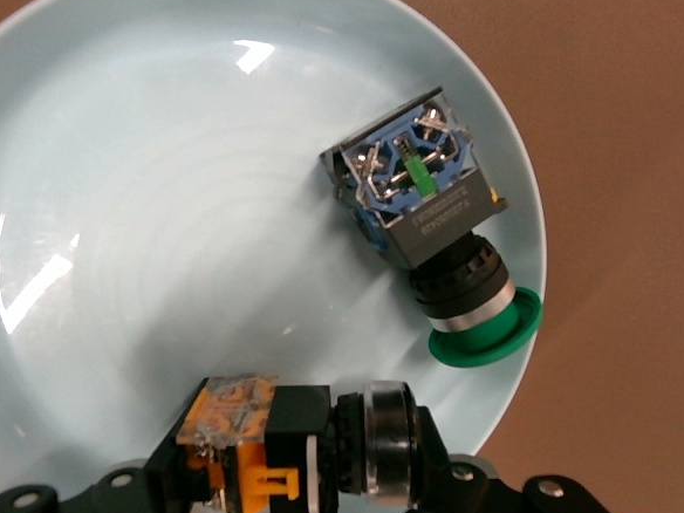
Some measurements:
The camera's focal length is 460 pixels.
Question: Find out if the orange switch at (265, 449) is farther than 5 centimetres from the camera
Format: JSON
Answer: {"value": true}

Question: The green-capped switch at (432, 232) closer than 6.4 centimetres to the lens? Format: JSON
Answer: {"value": false}

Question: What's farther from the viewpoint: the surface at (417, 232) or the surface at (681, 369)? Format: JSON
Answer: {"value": "surface at (681, 369)"}

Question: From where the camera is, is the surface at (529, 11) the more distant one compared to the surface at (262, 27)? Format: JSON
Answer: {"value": true}

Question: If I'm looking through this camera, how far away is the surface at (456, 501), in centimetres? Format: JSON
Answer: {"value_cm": 10}

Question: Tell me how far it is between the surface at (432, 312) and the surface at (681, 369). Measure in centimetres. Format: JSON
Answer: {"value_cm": 14}

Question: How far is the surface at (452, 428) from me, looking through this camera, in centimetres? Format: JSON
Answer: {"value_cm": 16}

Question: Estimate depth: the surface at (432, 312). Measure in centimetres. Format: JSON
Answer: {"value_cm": 14}

